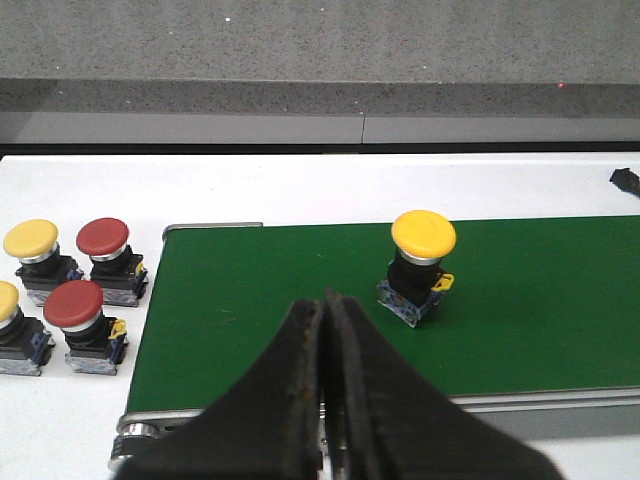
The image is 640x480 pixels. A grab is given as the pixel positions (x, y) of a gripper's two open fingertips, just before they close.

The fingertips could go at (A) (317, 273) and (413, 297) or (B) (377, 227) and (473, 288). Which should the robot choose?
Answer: B

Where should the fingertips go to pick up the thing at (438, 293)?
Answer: [[370, 251], [464, 275]]

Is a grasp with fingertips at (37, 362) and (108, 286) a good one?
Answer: Yes

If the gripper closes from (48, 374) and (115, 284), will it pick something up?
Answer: Yes

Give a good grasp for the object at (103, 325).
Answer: [[41, 349], [127, 305]]

